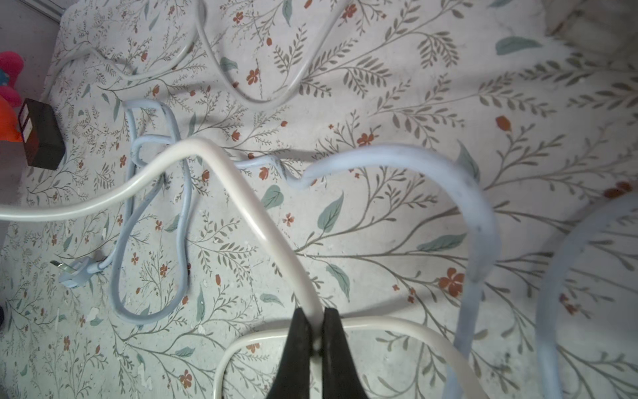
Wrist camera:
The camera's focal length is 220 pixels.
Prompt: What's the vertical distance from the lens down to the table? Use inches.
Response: 6.6

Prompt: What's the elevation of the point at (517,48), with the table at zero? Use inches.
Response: 0.0

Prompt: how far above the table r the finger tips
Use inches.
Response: 2.9

